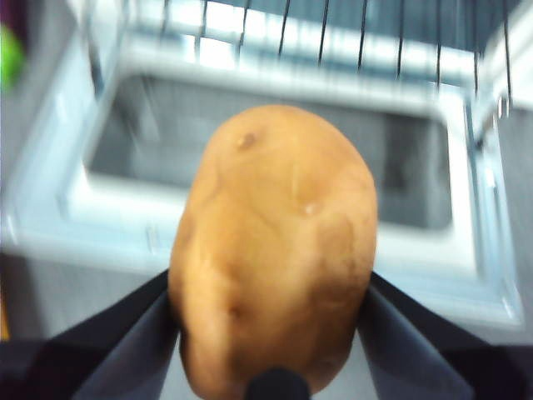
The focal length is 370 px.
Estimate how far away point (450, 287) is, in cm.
26.1
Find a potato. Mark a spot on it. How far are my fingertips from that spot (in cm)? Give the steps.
Where the fingertips would meet: at (273, 271), depth ≈ 13.4 cm
Potato: at (276, 250), depth ≈ 8.1 cm
Ahead = object depth - fingertip depth = 8.1 - 13.4 = -5.3 cm
Right of the fingertips ≈ 0.1 cm
Down from the fingertips ≈ -1.5 cm
Straight-line distance = √(ahead² + right² + down²) = √((-5.3)² + 0.1² + (-1.5)²) = 5.5 cm
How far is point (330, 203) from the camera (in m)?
0.09
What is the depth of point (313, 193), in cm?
8.6
